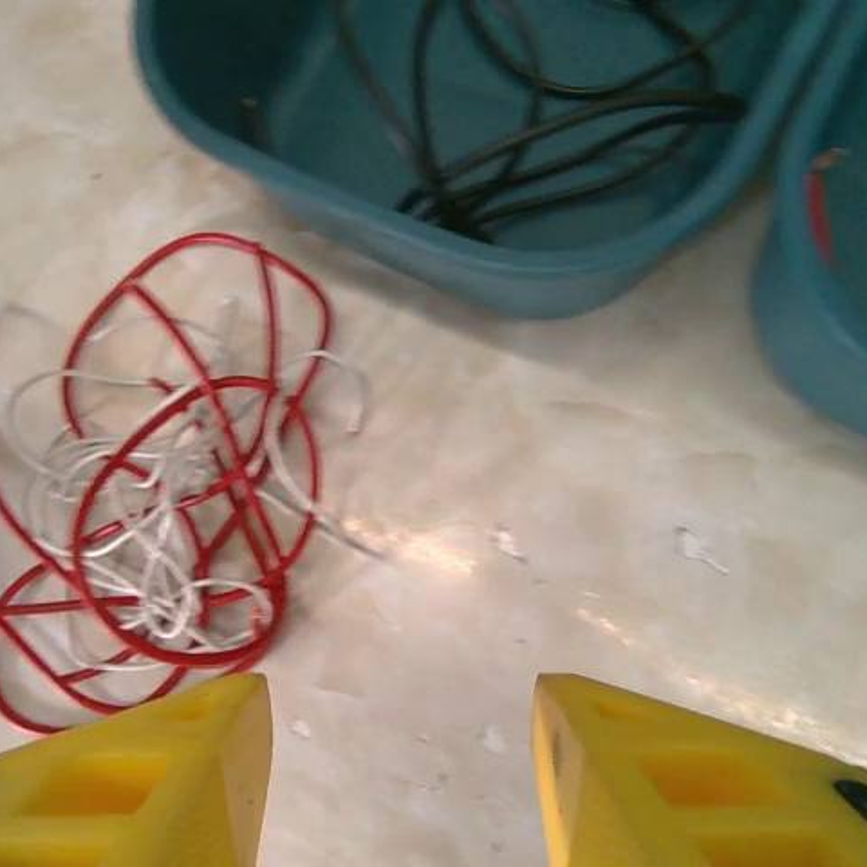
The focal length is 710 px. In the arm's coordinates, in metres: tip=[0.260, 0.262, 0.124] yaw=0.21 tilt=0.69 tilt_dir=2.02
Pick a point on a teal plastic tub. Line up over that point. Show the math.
Teal plastic tub: pixel (210, 55)
Spot straight below the gripper: (475, 650)
Gap right in the picture ~ -0.070 m
Gap up in the picture ~ 0.172 m
Picture right, in the arm's axes = (cos(yaw), sin(yaw)) = (cos(0.21), sin(0.21)) = (0.978, 0.208)
Picture up, in the arm's axes = (-sin(yaw), cos(yaw)) = (-0.208, 0.978)
Move = gap right * picture right + gap up * picture up = -0.070 * (0.978, 0.208) + 0.172 * (-0.208, 0.978) = (-0.104, 0.154) m
Goal = tip + move = (0.260, 0.262) + (-0.104, 0.154) = (0.156, 0.416) m
Distance to move = sqrt((-0.104)**2 + 0.154**2) = 0.186 m
Lined up already (within 0.02 m)? 0.186 >= 0.02, so no
